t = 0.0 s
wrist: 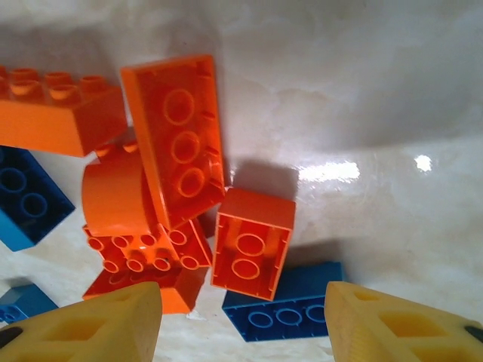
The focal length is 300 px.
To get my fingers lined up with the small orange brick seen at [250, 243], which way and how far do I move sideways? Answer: right: 4 mm
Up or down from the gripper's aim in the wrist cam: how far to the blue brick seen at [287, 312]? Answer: down: 55 mm
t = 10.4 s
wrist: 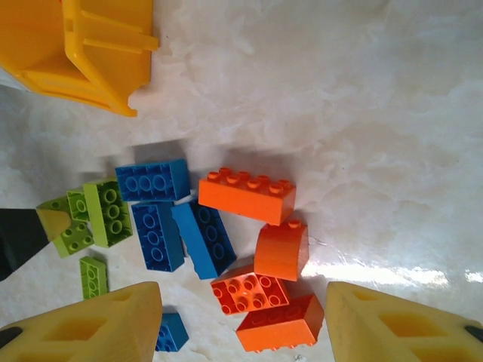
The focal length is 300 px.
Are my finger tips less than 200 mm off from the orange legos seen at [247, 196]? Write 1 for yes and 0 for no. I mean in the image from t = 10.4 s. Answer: 1
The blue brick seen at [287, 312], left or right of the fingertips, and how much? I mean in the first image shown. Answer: right: 23 mm
